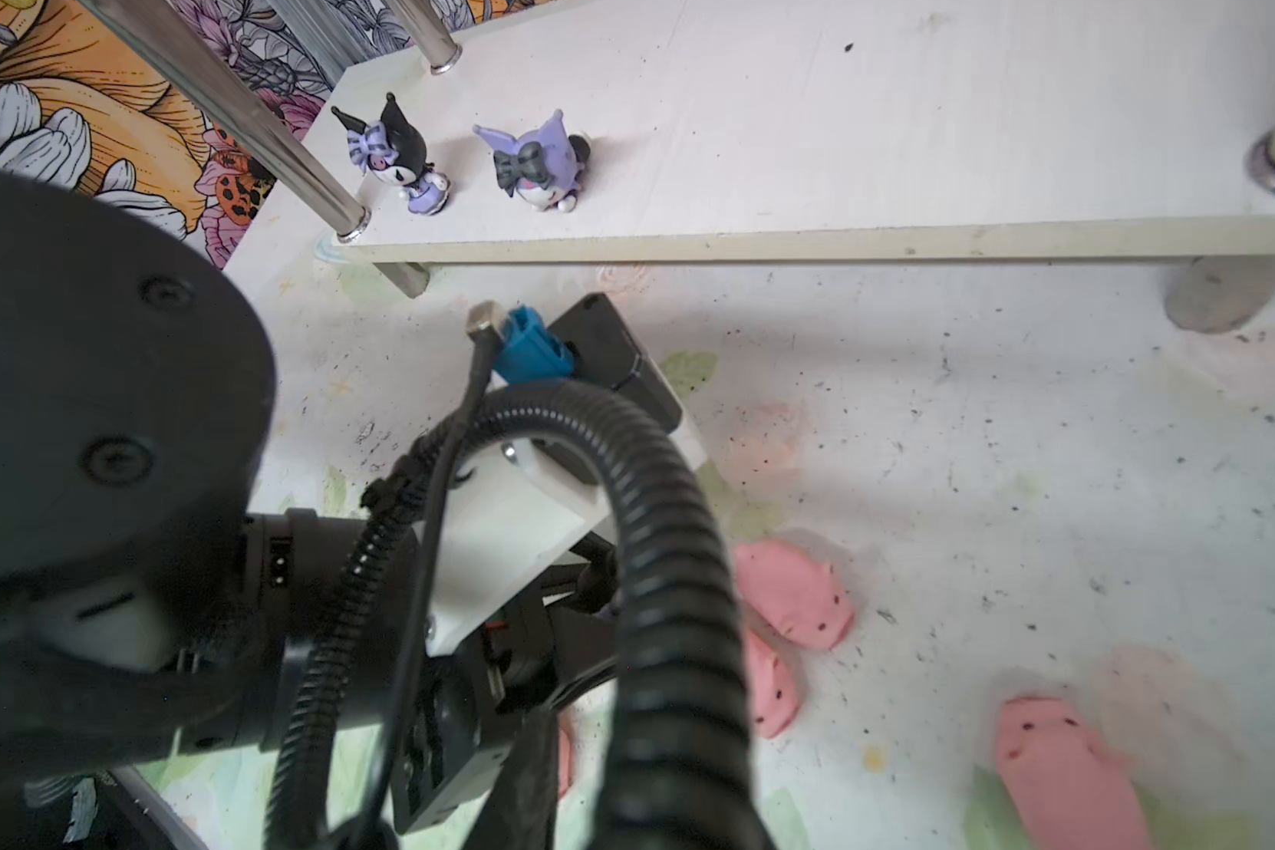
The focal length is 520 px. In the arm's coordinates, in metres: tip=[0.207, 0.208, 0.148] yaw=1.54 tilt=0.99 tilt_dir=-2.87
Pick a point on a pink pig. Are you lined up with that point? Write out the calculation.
Pink pig: at (1069, 787)
Spot straight below the gripper: (750, 718)
Error right in the picture ≈ 0.096 m
Error up in the picture ≈ -0.017 m
Picture right, in the arm's axes = (cos(yaw), sin(yaw)) = (cos(1.54), sin(1.54)) = (0.031, 1.000)
Picture up, in the arm's axes = (-sin(yaw), cos(yaw)) = (-1.000, 0.031)
Move = error right * picture right + error up * picture up = 0.096 * (0.031, 1.000) + (-0.017) * (-1.000, 0.031) = (0.020, 0.095) m
Goal = tip + move = (0.207, 0.208) + (0.020, 0.095) = (0.227, 0.303) m
Length of the move = sqrt(0.020^2 + 0.095^2) = 0.097 m
Lined up (within 0.02 m)? 0.097 >= 0.02, so no
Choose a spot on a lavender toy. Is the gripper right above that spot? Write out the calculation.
Lavender toy: at (390, 148)
Spot straight below the gripper: (750, 718)
Error right in the picture ≈ -0.146 m
Error up in the picture ≈ 0.268 m
Picture right, in the arm's axes = (cos(yaw), sin(yaw)) = (cos(1.54), sin(1.54)) = (0.031, 1.000)
Picture up, in the arm's axes = (-sin(yaw), cos(yaw)) = (-1.000, 0.031)
Move = error right * picture right + error up * picture up = -0.146 * (0.031, 1.000) + 0.268 * (-1.000, 0.031) = (-0.273, -0.138) m
Goal = tip + move = (0.207, 0.208) + (-0.273, -0.138) = (-0.066, 0.070) m
Length of the move = sqrt((-0.273)^2 + (-0.138)^2) = 0.306 m
Lined up (within 0.02 m)? 0.306 >= 0.02, so no
